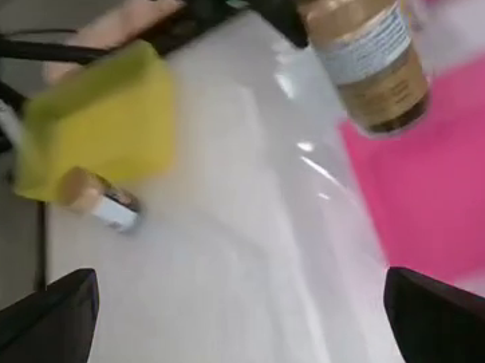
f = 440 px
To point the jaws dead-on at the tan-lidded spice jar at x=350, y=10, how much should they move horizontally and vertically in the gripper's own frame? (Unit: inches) right by 2.9 inches; up by 3.1 inches
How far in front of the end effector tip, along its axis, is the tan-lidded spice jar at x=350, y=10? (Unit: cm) roughly 18.4 centimeters
